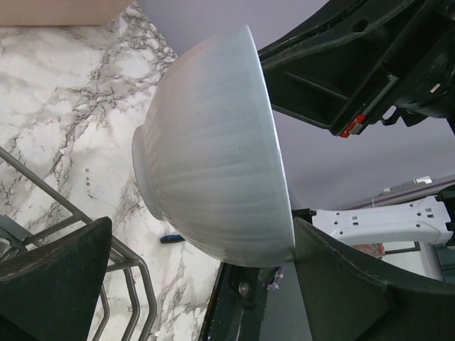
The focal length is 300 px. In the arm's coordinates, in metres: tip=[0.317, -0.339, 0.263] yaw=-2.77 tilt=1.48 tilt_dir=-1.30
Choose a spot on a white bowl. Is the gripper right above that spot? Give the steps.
White bowl: pixel (208, 160)
Where the gripper would land: (23, 296)
Offset right in the picture ≈ -0.029 m, after correcting for the viewing angle (in raw pixels, the point is right of the landing spot)
Offset up in the picture ≈ 0.007 m
Picture right, in the arm's axes = (cos(yaw), sin(yaw)) = (cos(-2.77), sin(-2.77)) = (-0.932, -0.363)
Picture up, in the arm's axes = (-sin(yaw), cos(yaw)) = (0.363, -0.932)
Move = offset right · picture right + offset up · picture up = -0.029 · (-0.932, -0.363) + 0.007 · (0.363, -0.932) = (0.030, 0.004) m
New position = tip + move = (0.317, -0.339) + (0.030, 0.004) = (0.347, -0.335) m
Distance to move = √(0.030² + 0.004²) = 0.030 m
Lined up (within 0.02 m)? 0.030 ≥ 0.02, so no
